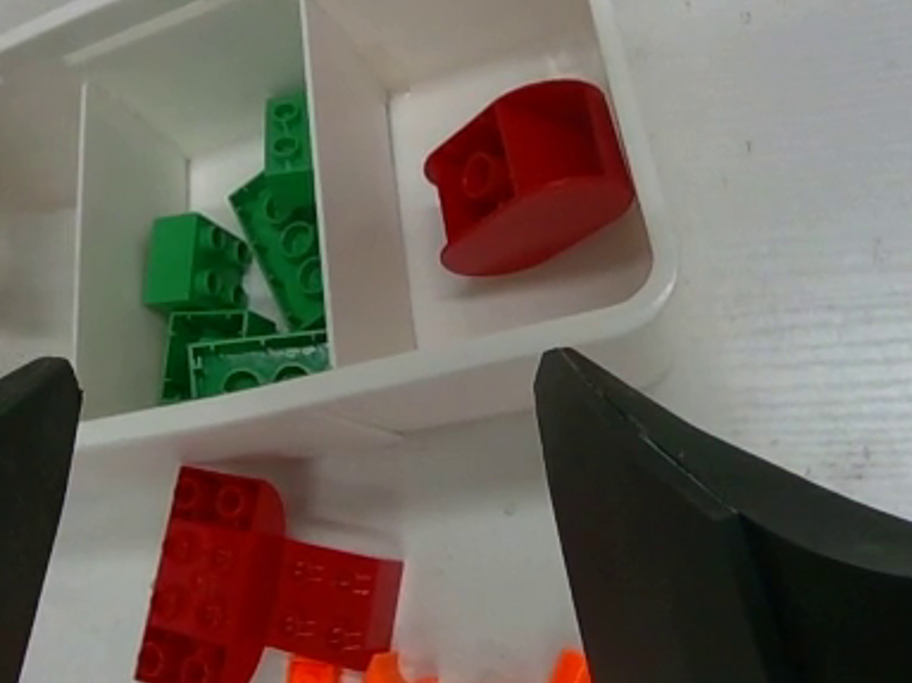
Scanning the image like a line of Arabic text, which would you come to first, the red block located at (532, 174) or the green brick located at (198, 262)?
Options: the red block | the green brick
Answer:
the red block
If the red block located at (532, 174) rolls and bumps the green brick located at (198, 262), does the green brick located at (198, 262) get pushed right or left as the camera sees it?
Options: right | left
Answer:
left
